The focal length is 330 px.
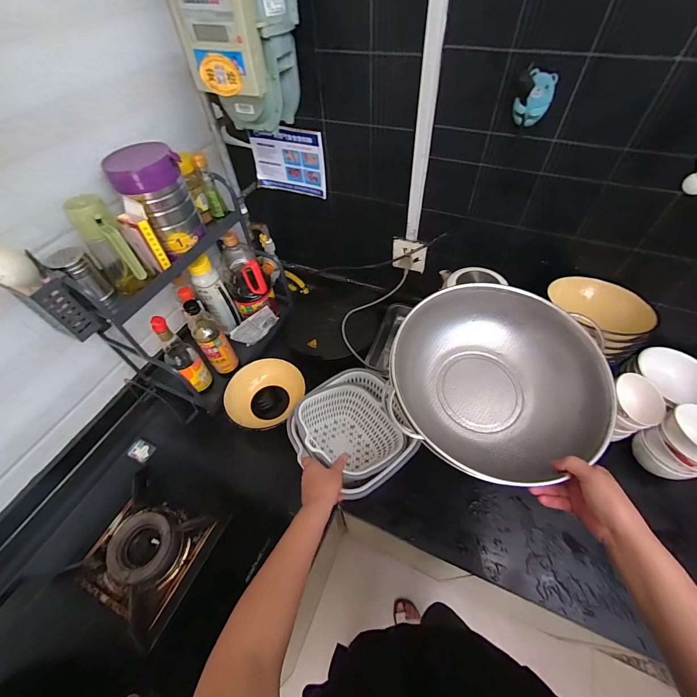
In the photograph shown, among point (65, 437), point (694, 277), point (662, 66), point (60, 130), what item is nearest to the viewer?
point (662, 66)

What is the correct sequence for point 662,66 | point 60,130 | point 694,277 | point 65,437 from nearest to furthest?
1. point 662,66
2. point 60,130
3. point 694,277
4. point 65,437

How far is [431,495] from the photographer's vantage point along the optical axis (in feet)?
2.321

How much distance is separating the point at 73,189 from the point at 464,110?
733mm

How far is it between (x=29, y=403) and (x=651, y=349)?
1366 millimetres

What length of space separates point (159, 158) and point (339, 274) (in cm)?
54.7

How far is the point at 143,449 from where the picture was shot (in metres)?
0.772

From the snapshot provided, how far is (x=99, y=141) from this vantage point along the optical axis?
61.6 centimetres

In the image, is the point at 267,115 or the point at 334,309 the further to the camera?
the point at 334,309

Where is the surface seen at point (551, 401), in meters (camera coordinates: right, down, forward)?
(0.319, 0.082, 0.513)

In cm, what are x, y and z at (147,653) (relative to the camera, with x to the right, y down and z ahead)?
(-33.6, 51.0, 54.7)

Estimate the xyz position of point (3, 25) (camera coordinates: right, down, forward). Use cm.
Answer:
(-49.9, -46.6, 47.3)

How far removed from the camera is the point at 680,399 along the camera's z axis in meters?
0.743

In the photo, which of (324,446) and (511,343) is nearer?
(511,343)

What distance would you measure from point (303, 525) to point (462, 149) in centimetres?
71.9

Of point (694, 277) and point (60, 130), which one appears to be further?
point (694, 277)

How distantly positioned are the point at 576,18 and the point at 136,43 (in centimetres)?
73.8

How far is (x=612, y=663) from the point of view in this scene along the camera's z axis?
0.941 m

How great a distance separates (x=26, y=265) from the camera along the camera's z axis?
48.6 cm

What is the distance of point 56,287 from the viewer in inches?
21.70

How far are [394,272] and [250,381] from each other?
518 millimetres

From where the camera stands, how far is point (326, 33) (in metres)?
0.587

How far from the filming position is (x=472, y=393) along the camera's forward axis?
555 mm
